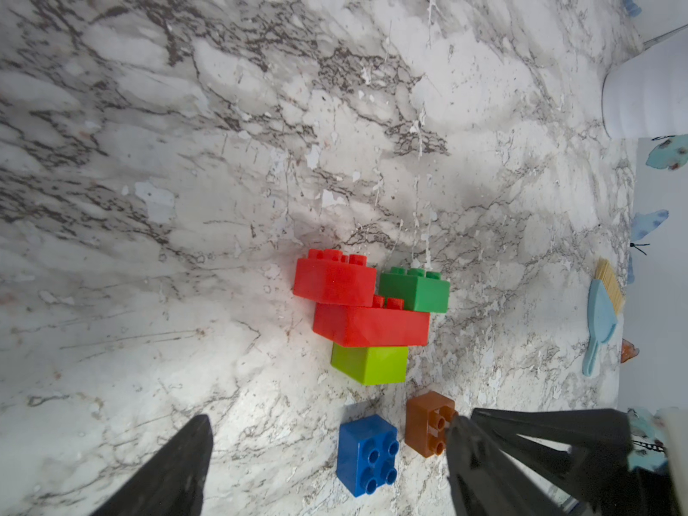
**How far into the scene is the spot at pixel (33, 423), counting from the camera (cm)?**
Measured from the camera, the spot at pixel (33, 423) is 10 cm away.

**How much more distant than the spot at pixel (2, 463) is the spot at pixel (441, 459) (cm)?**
The depth of the spot at pixel (441, 459) exceeds that of the spot at pixel (2, 463) by 15 cm.

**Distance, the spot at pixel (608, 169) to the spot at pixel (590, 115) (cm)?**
The real-world distance between the spot at pixel (608, 169) and the spot at pixel (590, 115) is approximately 11 cm.

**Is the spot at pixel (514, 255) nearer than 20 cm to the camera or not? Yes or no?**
No

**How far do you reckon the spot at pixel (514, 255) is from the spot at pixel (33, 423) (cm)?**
Going straight from the spot at pixel (514, 255) to the spot at pixel (33, 423) covers 36 cm.

